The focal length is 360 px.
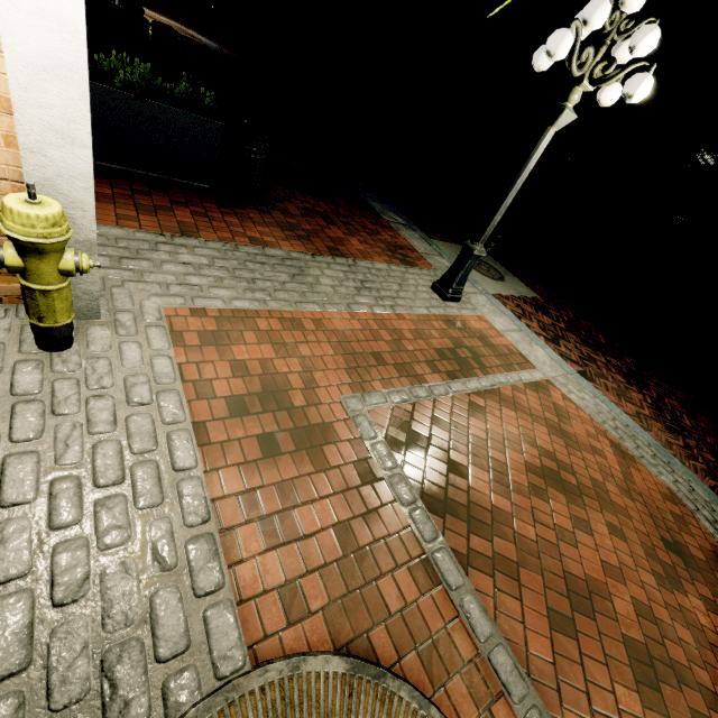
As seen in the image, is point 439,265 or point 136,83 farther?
point 439,265

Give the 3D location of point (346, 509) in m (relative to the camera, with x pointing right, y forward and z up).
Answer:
(-0.08, 2.33, -0.98)

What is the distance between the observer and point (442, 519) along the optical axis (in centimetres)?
257

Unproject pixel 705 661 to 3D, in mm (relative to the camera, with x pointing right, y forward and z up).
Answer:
(2563, 2658, -2239)

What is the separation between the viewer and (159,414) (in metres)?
2.29

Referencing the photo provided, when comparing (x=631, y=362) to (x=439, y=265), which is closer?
(x=439, y=265)

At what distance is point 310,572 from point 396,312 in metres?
3.23

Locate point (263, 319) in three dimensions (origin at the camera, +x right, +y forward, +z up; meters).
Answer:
(-0.92, 3.45, 0.38)

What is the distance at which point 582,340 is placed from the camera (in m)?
7.11

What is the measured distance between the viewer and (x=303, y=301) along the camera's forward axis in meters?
3.92

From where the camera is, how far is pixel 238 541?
196 centimetres

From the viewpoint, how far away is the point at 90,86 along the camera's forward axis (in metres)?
3.86

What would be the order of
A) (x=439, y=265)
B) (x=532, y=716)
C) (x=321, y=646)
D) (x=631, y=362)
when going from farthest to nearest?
1. (x=631, y=362)
2. (x=439, y=265)
3. (x=532, y=716)
4. (x=321, y=646)

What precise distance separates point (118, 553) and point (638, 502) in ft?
15.2

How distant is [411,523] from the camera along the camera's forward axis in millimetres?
2424

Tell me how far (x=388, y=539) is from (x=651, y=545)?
2774 millimetres

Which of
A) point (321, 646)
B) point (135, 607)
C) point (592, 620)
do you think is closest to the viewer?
point (135, 607)

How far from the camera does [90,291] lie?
248 centimetres

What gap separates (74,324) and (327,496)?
7.02 feet

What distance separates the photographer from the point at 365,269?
516 cm

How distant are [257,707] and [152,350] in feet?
7.18

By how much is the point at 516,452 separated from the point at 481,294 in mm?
3594

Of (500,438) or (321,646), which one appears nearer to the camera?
(321,646)
